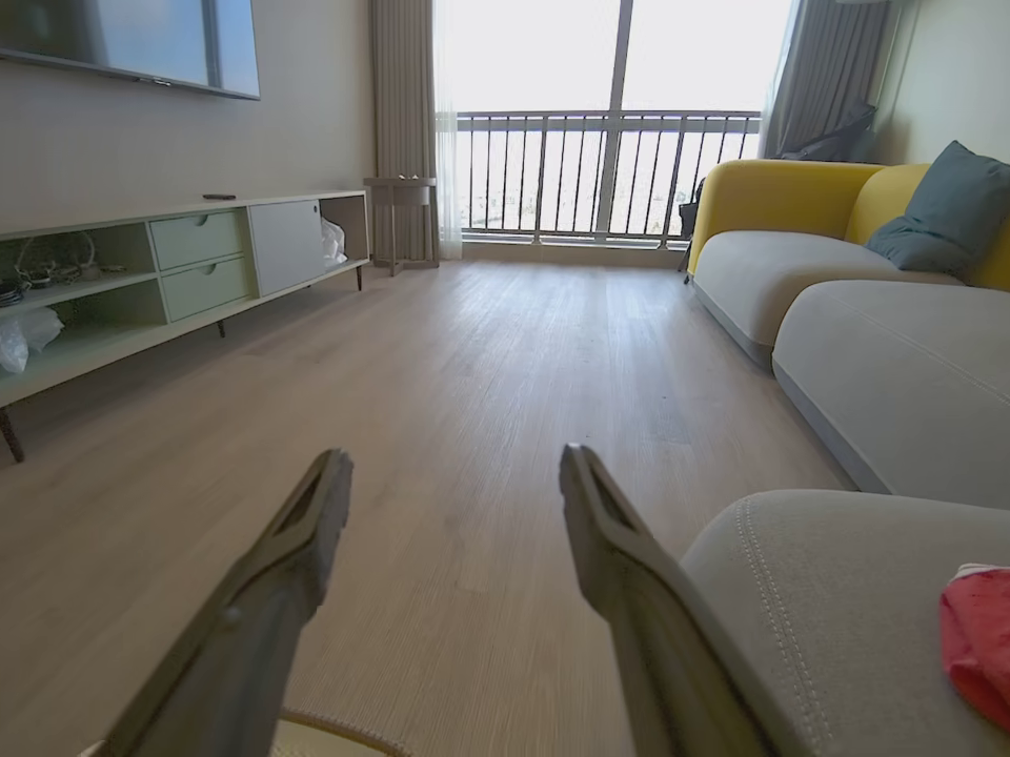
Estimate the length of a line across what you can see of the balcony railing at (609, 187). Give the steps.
True size ≈ 77.0 cm
Edges: (609, 111), (609, 240)
Size in pixels = 240 - 111 = 129 px
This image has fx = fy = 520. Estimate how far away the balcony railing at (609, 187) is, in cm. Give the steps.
Distance = focal length × true size / size in pixels = 520 × 77.0 / 129 = 310.4 cm
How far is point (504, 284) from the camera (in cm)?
282.6
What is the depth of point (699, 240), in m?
2.549
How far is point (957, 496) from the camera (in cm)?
70.0
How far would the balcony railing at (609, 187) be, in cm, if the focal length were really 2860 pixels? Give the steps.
Distance = focal length × true size / size in pixels = 2860 × 77.0 / 129 = 1707.1 cm
